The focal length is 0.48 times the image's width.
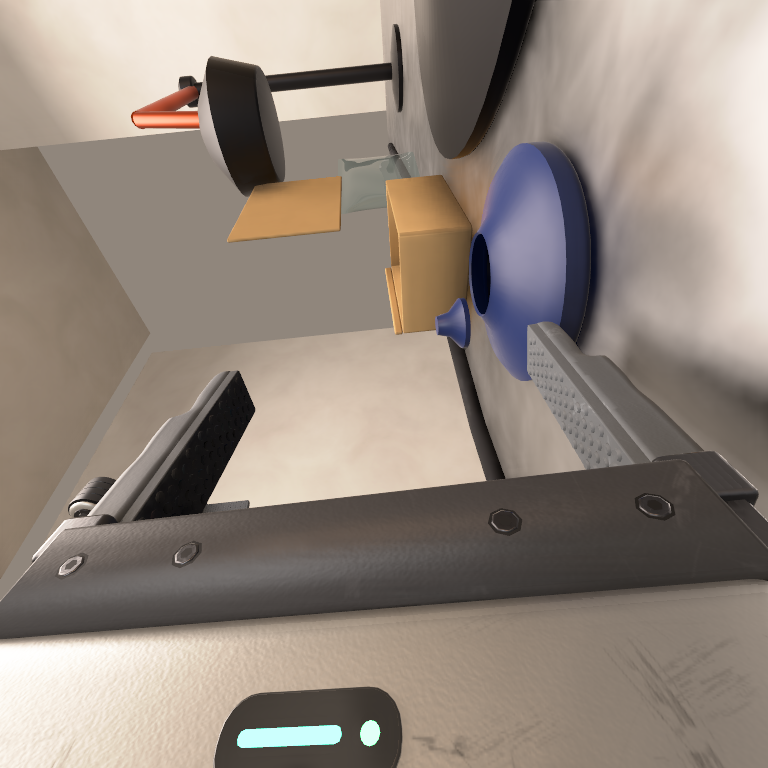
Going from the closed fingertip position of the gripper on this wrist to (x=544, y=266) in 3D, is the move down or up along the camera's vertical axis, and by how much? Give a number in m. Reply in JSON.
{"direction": "up", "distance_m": 0.041}

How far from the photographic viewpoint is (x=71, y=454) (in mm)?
2100

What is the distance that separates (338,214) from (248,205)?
0.095 m

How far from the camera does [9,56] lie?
154.3 cm

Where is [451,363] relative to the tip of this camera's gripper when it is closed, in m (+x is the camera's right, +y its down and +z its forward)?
(0.424, -0.123, 2.289)

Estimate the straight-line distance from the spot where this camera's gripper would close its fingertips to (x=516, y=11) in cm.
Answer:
17.1

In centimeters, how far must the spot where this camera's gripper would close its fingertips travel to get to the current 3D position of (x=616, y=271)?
9.0

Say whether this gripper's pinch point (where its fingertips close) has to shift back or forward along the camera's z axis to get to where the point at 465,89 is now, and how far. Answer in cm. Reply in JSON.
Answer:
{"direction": "forward", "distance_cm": 9.1}

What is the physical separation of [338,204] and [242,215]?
0.084 metres

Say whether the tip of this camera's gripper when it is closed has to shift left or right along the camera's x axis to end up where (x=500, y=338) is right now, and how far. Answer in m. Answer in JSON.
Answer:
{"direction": "right", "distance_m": 0.062}

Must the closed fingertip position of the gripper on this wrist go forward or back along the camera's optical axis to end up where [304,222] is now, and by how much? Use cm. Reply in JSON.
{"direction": "forward", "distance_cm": 16.5}

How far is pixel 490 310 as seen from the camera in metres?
0.192

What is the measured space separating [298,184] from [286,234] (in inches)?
4.75

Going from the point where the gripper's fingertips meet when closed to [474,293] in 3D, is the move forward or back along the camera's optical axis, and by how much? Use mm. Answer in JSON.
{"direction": "forward", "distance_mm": 70}

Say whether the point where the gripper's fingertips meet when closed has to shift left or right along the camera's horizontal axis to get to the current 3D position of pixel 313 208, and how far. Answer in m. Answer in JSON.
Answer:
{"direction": "left", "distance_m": 0.061}

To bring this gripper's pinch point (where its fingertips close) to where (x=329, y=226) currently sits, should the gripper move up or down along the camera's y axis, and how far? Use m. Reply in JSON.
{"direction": "up", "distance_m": 0.119}

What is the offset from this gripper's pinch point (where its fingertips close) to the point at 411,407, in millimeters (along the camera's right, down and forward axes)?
(156, 138, 2047)

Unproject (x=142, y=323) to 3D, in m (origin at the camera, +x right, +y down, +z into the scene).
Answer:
(-1.772, -0.444, 2.855)

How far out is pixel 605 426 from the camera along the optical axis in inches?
3.52

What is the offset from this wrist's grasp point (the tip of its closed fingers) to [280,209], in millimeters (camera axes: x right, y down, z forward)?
(-91, -149, 191)
